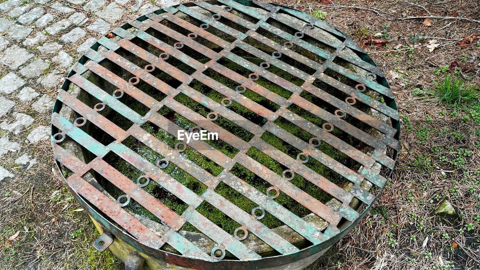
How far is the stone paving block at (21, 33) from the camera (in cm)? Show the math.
Opposite edges: (6, 32), (32, 29)
Real span ≈ 26.6 cm
Span in the image = sqrt((32 - 6)^2 + (32 - 29)^2) = 26 px
Focal length ≈ 350 px
Depth = focal length * real span / span in the image = 350 * 26.6 / 26 = 358.1 cm
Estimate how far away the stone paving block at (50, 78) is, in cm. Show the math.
Opposite edges: (41, 84), (62, 72)
Real span ≈ 22.1 cm
Span in the image = sqrt((62 - 41)^2 + (84 - 72)^2) = 24 px
Depth = focal length * real span / span in the image = 350 * 22.1 / 24 = 322.3 cm
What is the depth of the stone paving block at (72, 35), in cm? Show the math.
Opposite edges: (63, 42), (83, 30)
Real span ≈ 23.8 cm
Span in the image = sqrt((83 - 63)^2 + (42 - 30)^2) = 23 px
Depth = focal length * real span / span in the image = 350 * 23.8 / 23 = 362.2 cm
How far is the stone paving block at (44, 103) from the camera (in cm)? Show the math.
Opposite edges: (35, 110), (51, 97)
Real span ≈ 17.8 cm
Span in the image = sqrt((51 - 35)^2 + (110 - 97)^2) = 21 px
Depth = focal length * real span / span in the image = 350 * 17.8 / 21 = 296.7 cm
